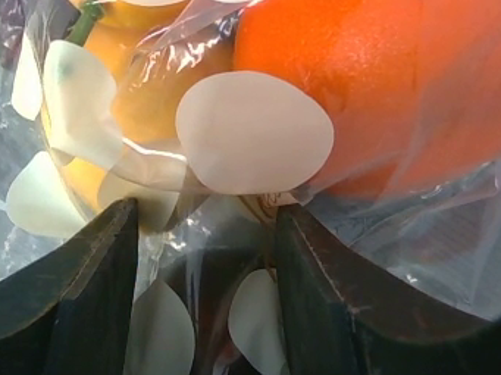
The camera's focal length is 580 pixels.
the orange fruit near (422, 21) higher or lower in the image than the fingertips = higher
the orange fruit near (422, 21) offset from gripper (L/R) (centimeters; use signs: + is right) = +4
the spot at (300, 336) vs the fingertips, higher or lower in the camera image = lower
